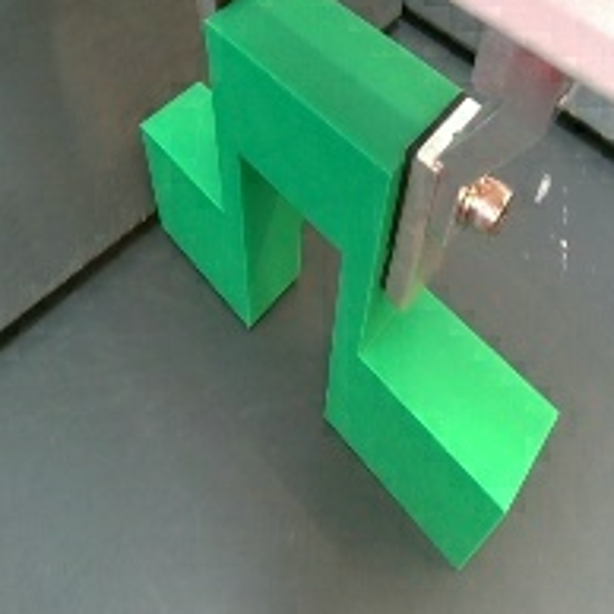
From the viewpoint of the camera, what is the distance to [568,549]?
0.562ft

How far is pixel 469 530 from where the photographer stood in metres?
0.160

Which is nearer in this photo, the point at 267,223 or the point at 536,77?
the point at 536,77

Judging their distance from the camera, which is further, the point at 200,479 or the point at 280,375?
the point at 280,375

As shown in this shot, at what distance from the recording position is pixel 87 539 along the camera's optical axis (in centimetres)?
16.7

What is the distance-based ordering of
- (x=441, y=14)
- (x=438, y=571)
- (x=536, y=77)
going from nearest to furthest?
(x=536, y=77) → (x=438, y=571) → (x=441, y=14)

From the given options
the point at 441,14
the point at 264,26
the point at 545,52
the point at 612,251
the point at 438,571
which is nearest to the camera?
the point at 545,52

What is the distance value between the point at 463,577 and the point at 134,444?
0.120 m

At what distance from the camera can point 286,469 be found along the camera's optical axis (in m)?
0.181

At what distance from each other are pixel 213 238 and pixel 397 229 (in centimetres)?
9.6

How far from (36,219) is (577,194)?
25.0 cm

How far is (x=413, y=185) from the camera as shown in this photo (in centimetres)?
11.8

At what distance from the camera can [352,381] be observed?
0.565 ft

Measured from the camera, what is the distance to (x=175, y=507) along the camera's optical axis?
173mm

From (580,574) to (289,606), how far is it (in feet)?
0.317

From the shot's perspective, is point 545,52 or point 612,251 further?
point 612,251

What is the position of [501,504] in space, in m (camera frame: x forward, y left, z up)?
(0.142, -0.055, -0.042)

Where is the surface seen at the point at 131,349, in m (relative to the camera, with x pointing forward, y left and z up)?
(0.201, 0.072, -0.013)

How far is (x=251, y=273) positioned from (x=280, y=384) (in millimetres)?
35

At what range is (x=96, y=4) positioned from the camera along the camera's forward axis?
20.4 cm

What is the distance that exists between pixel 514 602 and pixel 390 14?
0.246 meters

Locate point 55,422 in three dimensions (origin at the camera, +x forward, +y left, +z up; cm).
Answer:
(18.6, 9.6, -3.3)

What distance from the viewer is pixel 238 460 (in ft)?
0.596
